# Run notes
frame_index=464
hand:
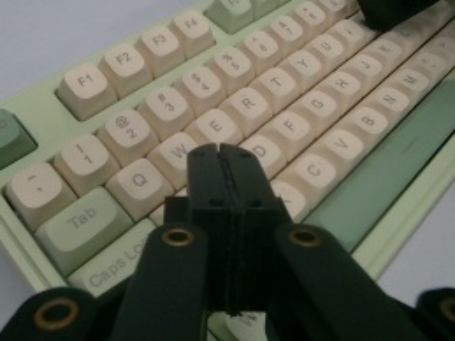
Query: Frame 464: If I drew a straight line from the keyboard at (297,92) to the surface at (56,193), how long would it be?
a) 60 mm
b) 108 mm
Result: b)
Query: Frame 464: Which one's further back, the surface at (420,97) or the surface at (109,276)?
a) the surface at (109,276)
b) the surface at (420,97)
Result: b)
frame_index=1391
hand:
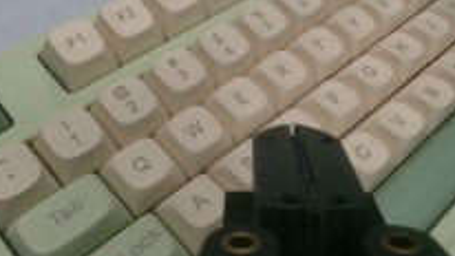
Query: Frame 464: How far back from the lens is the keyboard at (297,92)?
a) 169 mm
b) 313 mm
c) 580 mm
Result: a)
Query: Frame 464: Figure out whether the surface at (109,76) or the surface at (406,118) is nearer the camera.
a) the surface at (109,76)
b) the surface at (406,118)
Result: a)
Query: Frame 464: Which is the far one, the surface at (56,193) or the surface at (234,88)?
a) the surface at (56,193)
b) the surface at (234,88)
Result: b)
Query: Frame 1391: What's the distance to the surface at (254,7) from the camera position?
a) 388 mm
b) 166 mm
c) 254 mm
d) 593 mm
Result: b)
